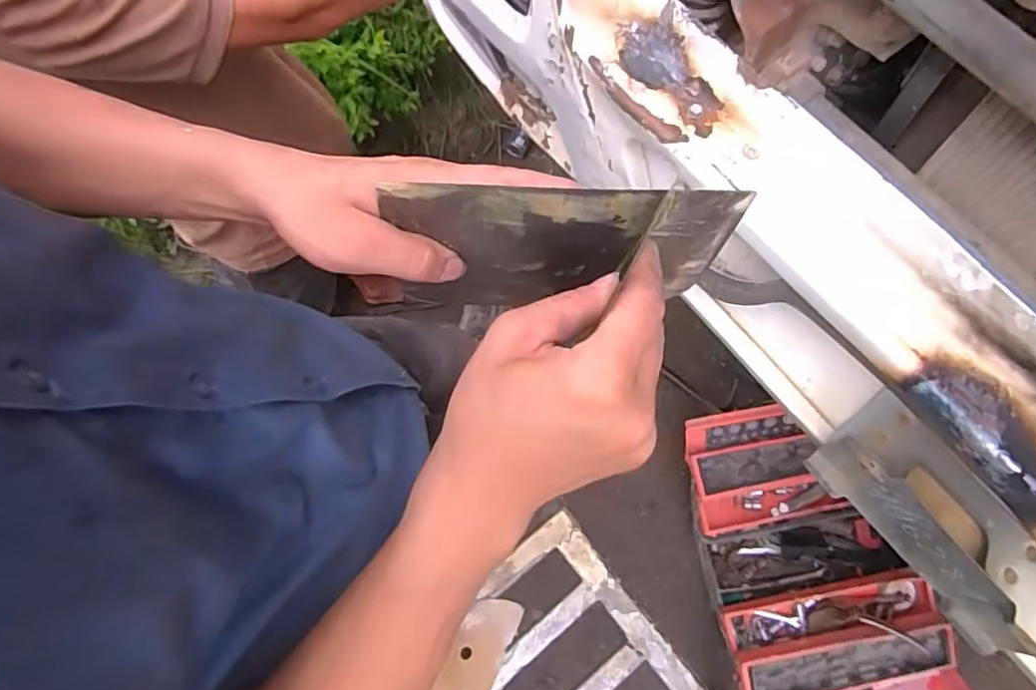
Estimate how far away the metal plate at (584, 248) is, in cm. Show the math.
Edge pixels: (378, 212), (739, 219)
Real size: about 20.4 cm
Size in the image = sqrt((739 - 378)^2 + (219 - 212)^2) = 361 px
Focal length: about 610 px
Distance = focal length * real size / size in the image = 610 * 20.4 / 361 = 34.5 cm
